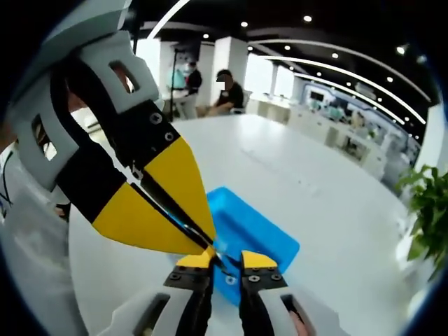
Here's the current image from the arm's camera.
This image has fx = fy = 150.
**Question:** what depth is the blue container located at <269, 241> at
Report lengths in inches. Leave out the unit.
**Answer:** 8.7

**Question:** Find the distance between the tweezers located at <183, 223> and the blue container located at <269, 241>. Report lengths in inches. Leave out the unit.
**Answer:** 7.8

**Question:** In this image, is the spot at pixel <221, 120> over 20 in away from the camera? True or false?
**Answer:** True.

**Question:** From this vantage point, how far off is the tweezers located at <183, 223> (inches)? Leave out the unit.
**Answer:** 2.6

**Question:** What is the depth separation between the spot at pixel <228, 297> and the spot at pixel <238, 69>, the farther of the two (inches)? Leave out the unit.
**Answer:** 114.1

**Question:** How far does the camera sit from the spot at pixel <272, 291> (inches)? Leave out the unit.
**Answer:** 2.1

**Question:** From where this photo was taken, how far away is the spot at pixel <139, 264> (inches)? Leave out the unit.
**Answer:** 6.9

